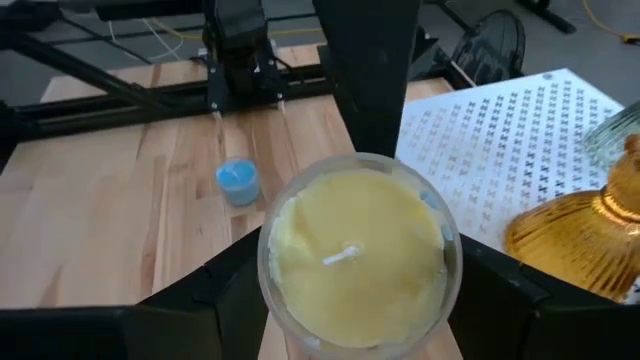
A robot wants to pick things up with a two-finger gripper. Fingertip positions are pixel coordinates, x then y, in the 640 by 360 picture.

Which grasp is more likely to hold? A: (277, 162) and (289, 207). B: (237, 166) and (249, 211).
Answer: B

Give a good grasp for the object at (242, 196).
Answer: [[214, 196], [266, 180]]

